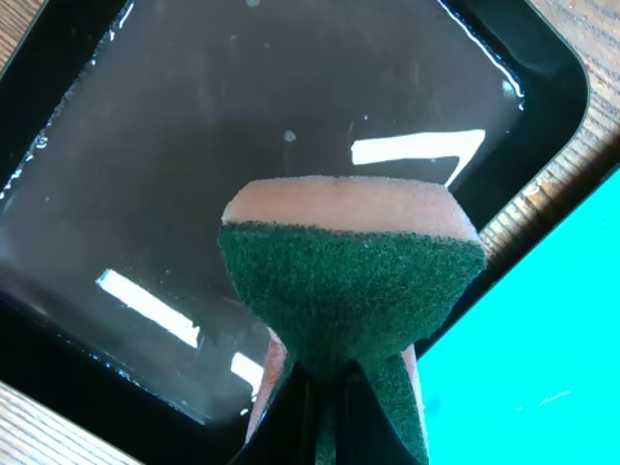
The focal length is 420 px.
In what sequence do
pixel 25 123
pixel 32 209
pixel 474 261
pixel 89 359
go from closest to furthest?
pixel 474 261 → pixel 25 123 → pixel 32 209 → pixel 89 359

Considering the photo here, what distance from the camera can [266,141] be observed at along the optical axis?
206 mm

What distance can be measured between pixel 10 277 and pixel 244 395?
0.141 m

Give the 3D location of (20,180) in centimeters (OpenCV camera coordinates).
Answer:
(-14.2, -2.6, 20.9)

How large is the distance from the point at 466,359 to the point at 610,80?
6.52 inches

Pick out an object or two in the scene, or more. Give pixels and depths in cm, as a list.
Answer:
- black tray (168, 154): 20.7 cm
- green-and-tan sponge (349, 284): 8.1 cm

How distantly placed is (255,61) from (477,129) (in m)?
0.112

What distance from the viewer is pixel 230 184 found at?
211 mm

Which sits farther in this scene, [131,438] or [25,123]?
[131,438]

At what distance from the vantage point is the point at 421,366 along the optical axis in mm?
243

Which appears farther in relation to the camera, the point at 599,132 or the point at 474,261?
the point at 599,132

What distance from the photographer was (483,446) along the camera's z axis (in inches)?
10.24

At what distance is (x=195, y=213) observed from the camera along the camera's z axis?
21.6 cm

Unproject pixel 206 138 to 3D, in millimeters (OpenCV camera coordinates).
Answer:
(-50, -45, 205)

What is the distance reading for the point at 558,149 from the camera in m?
0.168

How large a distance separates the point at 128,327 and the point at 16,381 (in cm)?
5.4

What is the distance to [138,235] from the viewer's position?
219 mm

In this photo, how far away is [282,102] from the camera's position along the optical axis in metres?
0.200
